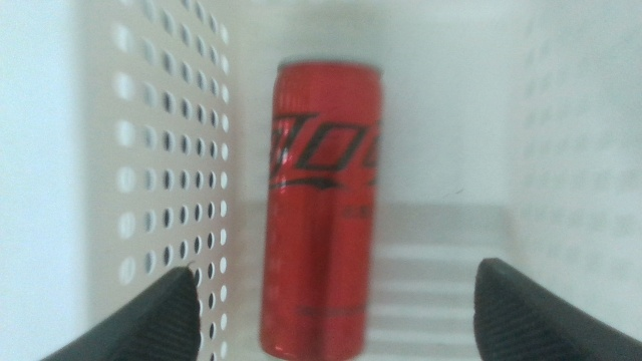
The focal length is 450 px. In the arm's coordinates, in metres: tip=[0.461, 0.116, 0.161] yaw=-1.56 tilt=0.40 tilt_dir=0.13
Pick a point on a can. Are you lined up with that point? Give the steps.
Can: pixel (323, 202)
Spot straight below the gripper: (343, 244)
Gap right in the image ≈ -0.009 m
Gap up in the image ≈ 0.020 m
Image right, in the arm's axes = (cos(yaw), sin(yaw)) = (cos(-1.56), sin(-1.56)) = (0.011, -1.000)
Image up, in the arm's axes = (-sin(yaw), cos(yaw)) = (1.000, 0.011)
Move = gap right * image right + gap up * image up = -0.009 * (0.011, -1.000) + 0.020 * (1.000, 0.011) = (0.020, 0.009) m
Goal = tip + move = (0.461, 0.116) + (0.020, 0.009) = (0.481, 0.125) m
Distance to move = sqrt(0.020^2 + 0.009^2) = 0.022 m
Lined up (within 0.02 m)? 0.022 >= 0.02, so no
